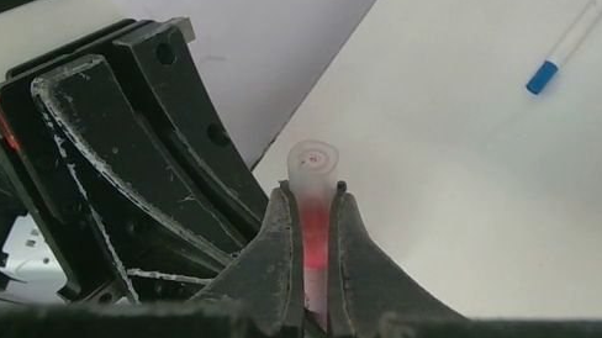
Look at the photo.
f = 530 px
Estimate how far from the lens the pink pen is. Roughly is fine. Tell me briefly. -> Somewhere near 13 cm.
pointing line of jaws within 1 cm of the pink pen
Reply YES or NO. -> NO
